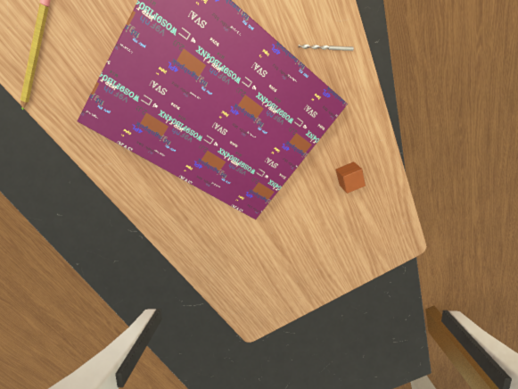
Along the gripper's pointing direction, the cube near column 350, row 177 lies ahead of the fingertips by 33.3 centimetres.
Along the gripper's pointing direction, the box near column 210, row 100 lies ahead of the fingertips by 26.7 centimetres.
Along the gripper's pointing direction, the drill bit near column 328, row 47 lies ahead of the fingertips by 30.5 centimetres.
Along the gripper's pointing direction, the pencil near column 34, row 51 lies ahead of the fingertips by 23.5 centimetres.
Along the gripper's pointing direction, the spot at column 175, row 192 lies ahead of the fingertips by 31.2 centimetres.
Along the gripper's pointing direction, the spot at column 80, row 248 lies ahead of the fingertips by 30.4 centimetres.
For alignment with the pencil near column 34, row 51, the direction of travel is left.
